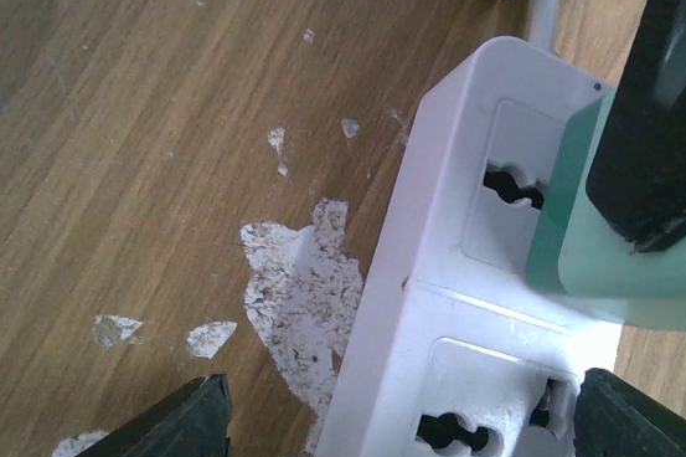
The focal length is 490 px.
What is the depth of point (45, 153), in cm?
10.0
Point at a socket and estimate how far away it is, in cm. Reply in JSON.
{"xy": [448, 411], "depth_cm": 8.9}
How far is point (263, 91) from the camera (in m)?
0.115
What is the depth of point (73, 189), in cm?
10.1
